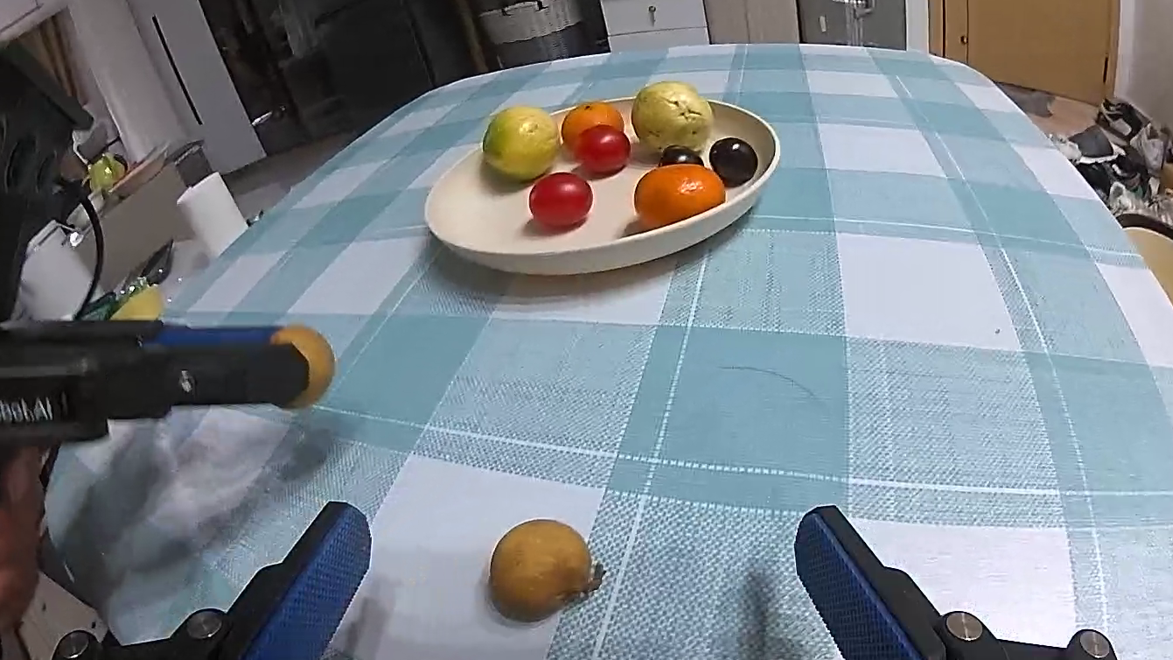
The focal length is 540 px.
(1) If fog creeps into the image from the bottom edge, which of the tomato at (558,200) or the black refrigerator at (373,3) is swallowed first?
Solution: the tomato
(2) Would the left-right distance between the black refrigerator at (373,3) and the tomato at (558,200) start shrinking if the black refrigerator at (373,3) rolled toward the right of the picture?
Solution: yes
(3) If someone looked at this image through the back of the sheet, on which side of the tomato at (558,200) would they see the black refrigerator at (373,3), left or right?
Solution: right
